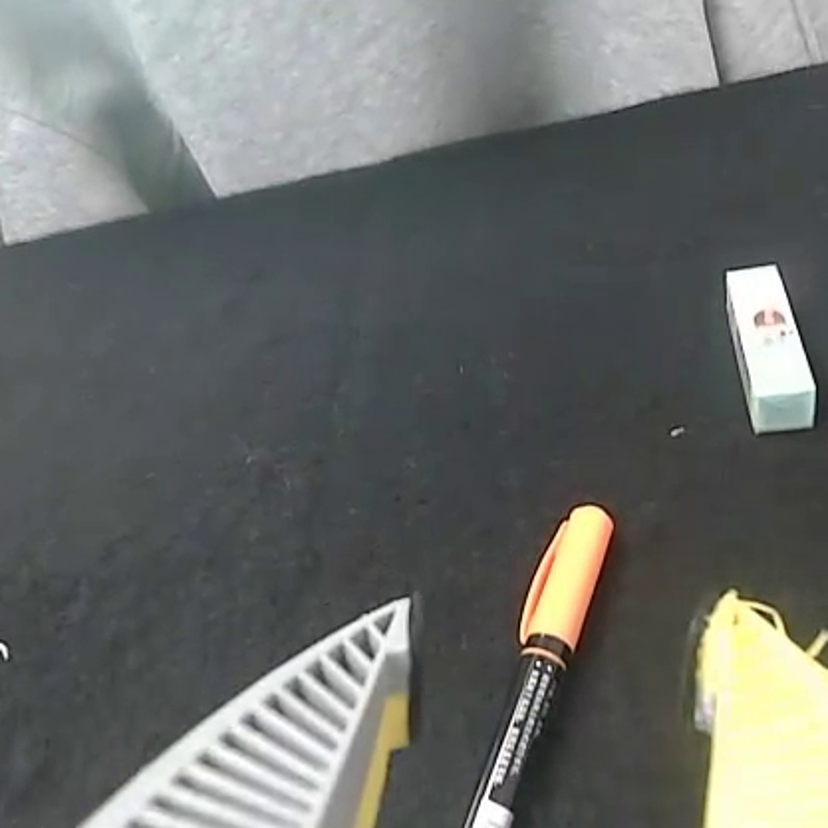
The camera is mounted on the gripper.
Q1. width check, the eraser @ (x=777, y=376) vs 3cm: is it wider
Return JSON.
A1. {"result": false}

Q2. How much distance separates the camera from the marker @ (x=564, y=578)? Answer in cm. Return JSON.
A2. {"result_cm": 23.0}

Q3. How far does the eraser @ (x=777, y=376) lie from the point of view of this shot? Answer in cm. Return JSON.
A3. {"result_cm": 25.5}

